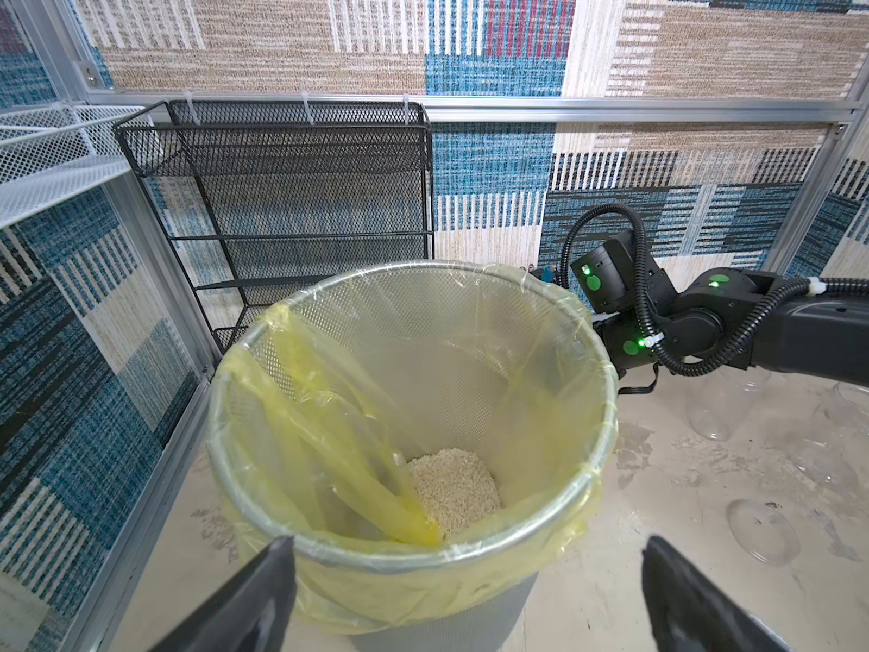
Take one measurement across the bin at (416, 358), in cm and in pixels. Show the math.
Actual size ≈ 19.5 cm
Edge pixels: (209, 432), (603, 464)
Apparent size = sqrt((603 - 209)^2 + (464 - 432)^2) = 395 px
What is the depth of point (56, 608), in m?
0.37
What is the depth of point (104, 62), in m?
0.43
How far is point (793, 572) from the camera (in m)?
0.40
